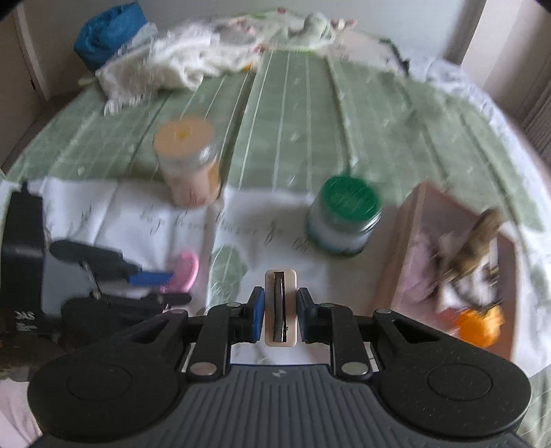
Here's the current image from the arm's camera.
object width the green-lidded jar (centimetres): 7.2
the orange-topped container @ (186, 151) to the green-lidded jar @ (343, 216) dist (centimetres): 18.3
camera range to the green-lidded jar (centimetres): 26.0
